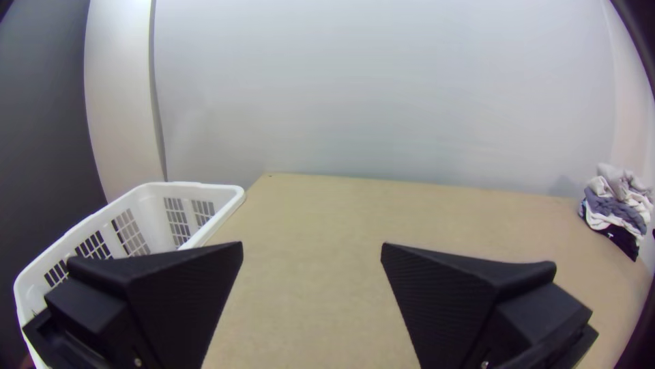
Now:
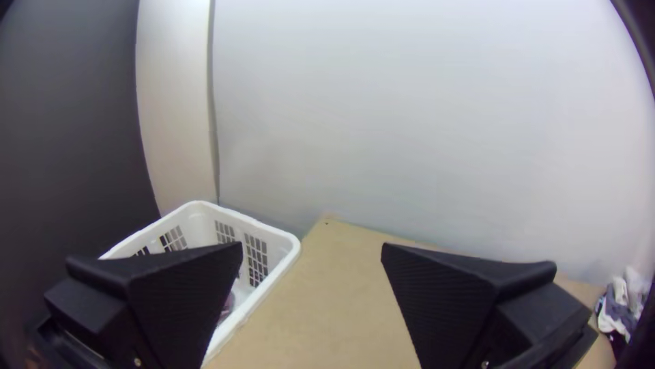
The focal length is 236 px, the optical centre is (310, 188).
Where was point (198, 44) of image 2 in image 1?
[141, 38]
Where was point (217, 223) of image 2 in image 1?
[165, 199]
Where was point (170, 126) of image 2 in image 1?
[118, 124]
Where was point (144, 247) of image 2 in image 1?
[97, 232]
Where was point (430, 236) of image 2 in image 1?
[376, 169]
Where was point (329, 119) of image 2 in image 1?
[258, 75]
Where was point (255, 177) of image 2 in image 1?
[198, 150]
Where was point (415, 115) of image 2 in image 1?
[335, 55]
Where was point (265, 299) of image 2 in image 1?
[210, 238]
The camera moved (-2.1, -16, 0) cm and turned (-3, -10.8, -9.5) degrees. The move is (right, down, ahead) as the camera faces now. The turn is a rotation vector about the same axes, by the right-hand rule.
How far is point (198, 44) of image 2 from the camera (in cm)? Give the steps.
In image 1: (141, 38)
Lens distortion: too large to triangulate
Depth by eye ≈ 57.7 cm
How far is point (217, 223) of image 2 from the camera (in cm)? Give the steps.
In image 1: (165, 199)
Lens distortion: too large to triangulate
Depth by eye ≈ 65.0 cm
